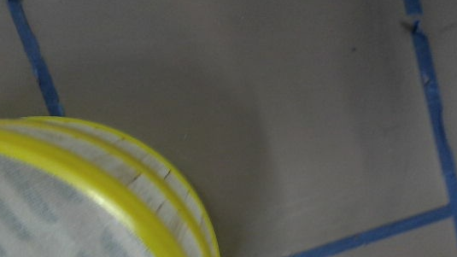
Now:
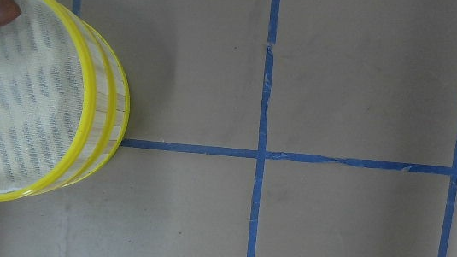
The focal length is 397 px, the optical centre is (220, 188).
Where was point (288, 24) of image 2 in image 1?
out of view
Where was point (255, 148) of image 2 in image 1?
[447, 200]
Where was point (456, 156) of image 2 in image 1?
out of view
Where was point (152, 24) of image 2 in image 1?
[192, 72]
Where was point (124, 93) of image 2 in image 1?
[200, 212]
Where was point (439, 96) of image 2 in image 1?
out of view
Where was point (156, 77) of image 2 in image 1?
[236, 157]
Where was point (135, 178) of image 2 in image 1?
out of view
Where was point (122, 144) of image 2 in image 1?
out of view
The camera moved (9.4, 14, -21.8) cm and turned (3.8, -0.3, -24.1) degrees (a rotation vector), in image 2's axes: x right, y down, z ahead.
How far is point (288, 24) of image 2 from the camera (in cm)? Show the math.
Same point in image 1: out of view, so can't triangulate
Depth by eye ≈ 47.0 cm
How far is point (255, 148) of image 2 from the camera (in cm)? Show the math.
Same point in image 1: (447, 200)
Lens distortion: small
Corrected for the turn = (447, 200) rotated by (-3.8, 0.3, 24.1) degrees = (422, 319)
Disparity in y = 319 - 148 = 171 px
Pixels from centre = 319 - 188 = 131 px
Depth = (focal length · move down - pixels from centre · move ahead) / disparity = (397 · 14 - 131 · (-21.8)) / 171 = (5558 - (-2855.8)) / 171 = 8413.8 / 171 = 49.2 cm
